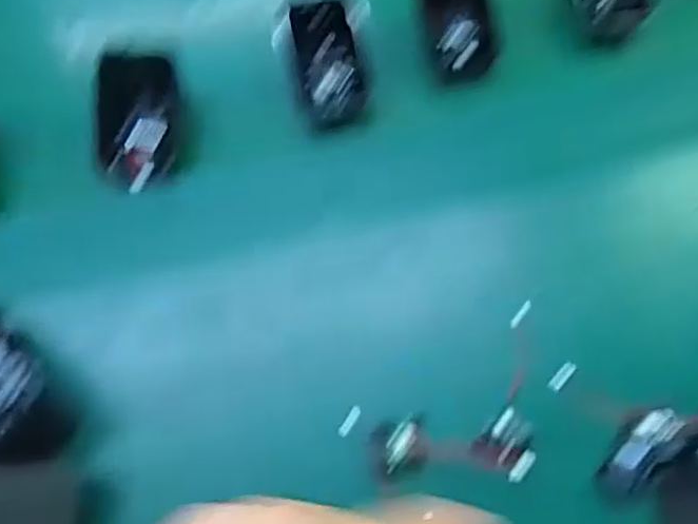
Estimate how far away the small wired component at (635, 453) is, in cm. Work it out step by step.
Opposite edges: (677, 413), (599, 492)
Actual span ≈ 4.9 cm
Apparent span = sqrt((677 - 599)^2 + (492 - 413)^2) = 111 px
Focal length ≈ 690 px
Distance from the camera = focal length * actual span / apparent span = 690 * 4.9 / 111 = 30.5 cm
